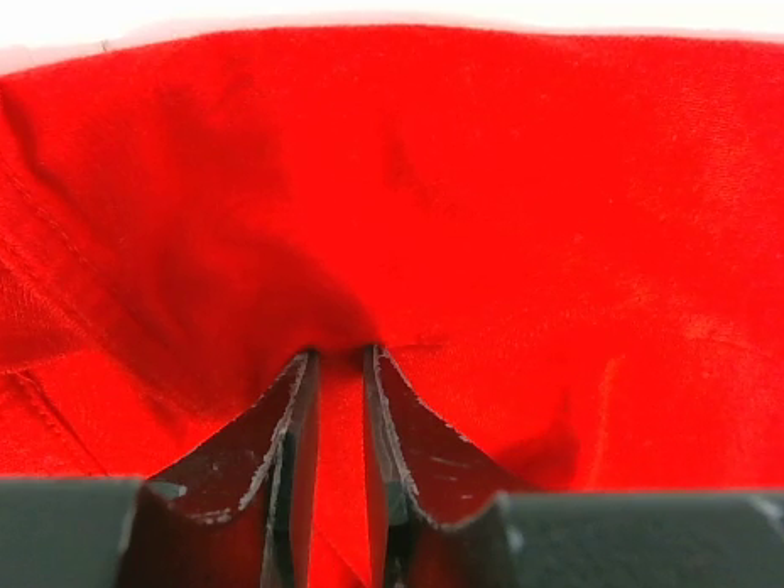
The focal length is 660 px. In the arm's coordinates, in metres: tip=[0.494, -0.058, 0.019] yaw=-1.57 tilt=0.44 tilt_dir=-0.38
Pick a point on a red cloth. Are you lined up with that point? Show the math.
Red cloth: pixel (602, 242)
Where the gripper would land: (336, 361)
Error right in the picture ~ 0.057 m
Error up in the picture ~ 0.027 m
Picture right, in the arm's axes = (cos(yaw), sin(yaw)) = (cos(-1.57), sin(-1.57)) = (0.001, -1.000)
Picture up, in the arm's axes = (-sin(yaw), cos(yaw)) = (1.000, 0.001)
Move = error right * picture right + error up * picture up = 0.057 * (0.001, -1.000) + 0.027 * (1.000, 0.001) = (0.027, -0.057) m
New position = tip + move = (0.494, -0.058) + (0.027, -0.057) = (0.521, -0.115) m
Length of the move = sqrt(0.027**2 + (-0.057)**2) = 0.063 m
Lined up (within 0.02 m)? 0.063 >= 0.02, so no
